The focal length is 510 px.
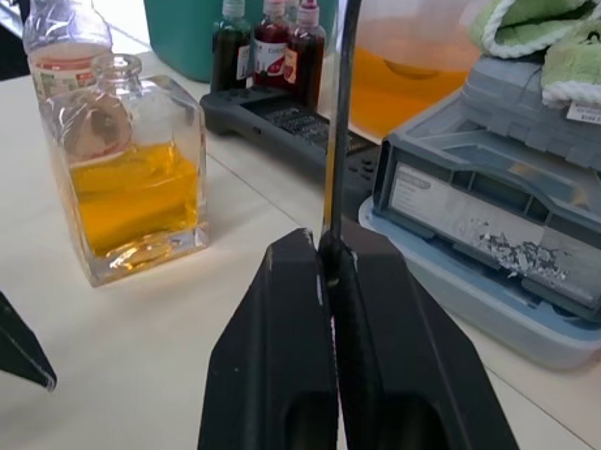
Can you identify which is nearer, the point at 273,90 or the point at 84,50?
the point at 84,50

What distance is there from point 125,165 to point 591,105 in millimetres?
268

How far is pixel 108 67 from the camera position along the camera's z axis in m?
0.286

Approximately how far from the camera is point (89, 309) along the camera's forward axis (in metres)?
0.319

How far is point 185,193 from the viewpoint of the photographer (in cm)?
33.2

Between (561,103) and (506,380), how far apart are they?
16.4 cm

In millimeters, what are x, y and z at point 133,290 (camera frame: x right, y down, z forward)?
(-112, 43, 337)

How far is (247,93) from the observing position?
0.498m

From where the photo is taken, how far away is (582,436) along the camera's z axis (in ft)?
0.939

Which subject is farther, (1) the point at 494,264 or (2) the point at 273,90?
(2) the point at 273,90

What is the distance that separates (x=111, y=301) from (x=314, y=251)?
278 millimetres

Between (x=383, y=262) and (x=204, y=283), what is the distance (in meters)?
0.283

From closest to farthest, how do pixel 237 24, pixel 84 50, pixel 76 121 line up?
1. pixel 76 121
2. pixel 84 50
3. pixel 237 24

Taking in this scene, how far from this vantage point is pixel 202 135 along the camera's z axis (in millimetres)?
316

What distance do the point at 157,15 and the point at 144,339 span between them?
42.9cm

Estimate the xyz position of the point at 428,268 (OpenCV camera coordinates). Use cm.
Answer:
(8.2, 2.7, 33.7)

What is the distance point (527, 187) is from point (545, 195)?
1.1 centimetres

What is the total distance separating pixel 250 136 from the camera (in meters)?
0.463

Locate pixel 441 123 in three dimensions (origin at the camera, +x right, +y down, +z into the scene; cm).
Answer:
(9.9, -7.2, 36.5)

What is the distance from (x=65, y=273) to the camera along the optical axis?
1.117 feet

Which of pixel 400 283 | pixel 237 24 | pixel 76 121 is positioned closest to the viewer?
pixel 400 283

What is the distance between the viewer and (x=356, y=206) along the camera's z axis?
1.284 ft

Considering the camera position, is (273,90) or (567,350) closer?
(567,350)
